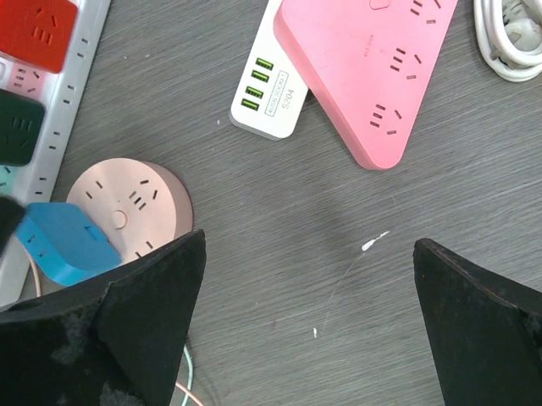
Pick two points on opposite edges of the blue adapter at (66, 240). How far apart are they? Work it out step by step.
Actual size ≈ 4.9 cm
Edges: (36, 262), (91, 222)
Apparent size = sqrt((91 - 36)^2 + (262 - 222)^2) = 68 px
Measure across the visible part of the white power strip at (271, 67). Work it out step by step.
Actual size ≈ 4.1 cm
Edges: (247, 59), (301, 78)
Apparent size = sqrt((301 - 247)^2 + (78 - 59)^2) = 57 px
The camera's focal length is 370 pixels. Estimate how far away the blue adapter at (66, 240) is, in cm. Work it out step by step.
Depth = focal length * actual size / apparent size = 370 * 4.9 / 68 = 26.7 cm
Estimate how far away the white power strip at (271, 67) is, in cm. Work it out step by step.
Depth = focal length * actual size / apparent size = 370 * 4.1 / 57 = 26.6 cm
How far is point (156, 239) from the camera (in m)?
0.289
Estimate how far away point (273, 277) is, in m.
0.305
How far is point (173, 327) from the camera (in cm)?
12.0
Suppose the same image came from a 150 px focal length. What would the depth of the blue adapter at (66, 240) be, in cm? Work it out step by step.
Depth = focal length * actual size / apparent size = 150 * 4.9 / 68 = 10.8 cm
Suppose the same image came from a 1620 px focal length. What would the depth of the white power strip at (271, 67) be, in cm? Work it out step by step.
Depth = focal length * actual size / apparent size = 1620 * 4.1 / 57 = 116.5 cm
